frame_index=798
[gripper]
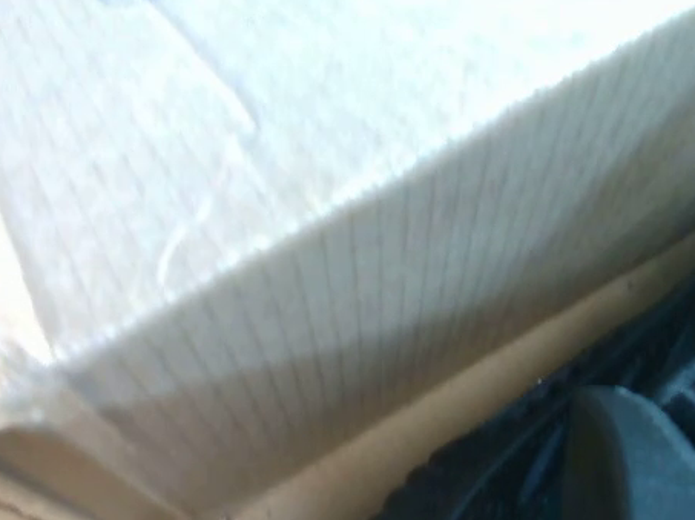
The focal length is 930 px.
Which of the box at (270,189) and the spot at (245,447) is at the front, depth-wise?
The box at (270,189)
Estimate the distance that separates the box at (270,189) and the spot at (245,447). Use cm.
7.1 cm
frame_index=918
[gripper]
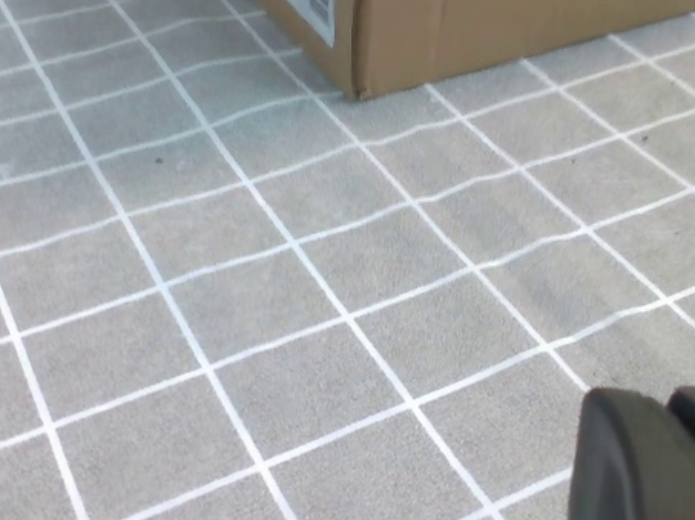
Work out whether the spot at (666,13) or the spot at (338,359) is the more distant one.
The spot at (666,13)
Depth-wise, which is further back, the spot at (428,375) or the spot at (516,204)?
The spot at (516,204)
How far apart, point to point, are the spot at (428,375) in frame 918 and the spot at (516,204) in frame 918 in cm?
8.9 cm
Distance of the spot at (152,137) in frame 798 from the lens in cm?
14.5 cm
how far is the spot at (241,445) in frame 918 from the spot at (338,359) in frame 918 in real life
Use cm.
4.3 cm
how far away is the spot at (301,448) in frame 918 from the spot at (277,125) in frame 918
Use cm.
15.9 cm
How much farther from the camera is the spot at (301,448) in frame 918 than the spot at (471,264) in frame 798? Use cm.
9.7 cm
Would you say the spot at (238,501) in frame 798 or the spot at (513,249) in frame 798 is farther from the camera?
The spot at (238,501) in frame 798
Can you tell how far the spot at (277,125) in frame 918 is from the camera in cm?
37.9 cm
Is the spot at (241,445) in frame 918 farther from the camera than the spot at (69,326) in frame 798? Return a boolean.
True
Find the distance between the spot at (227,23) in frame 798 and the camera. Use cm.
16.6 cm
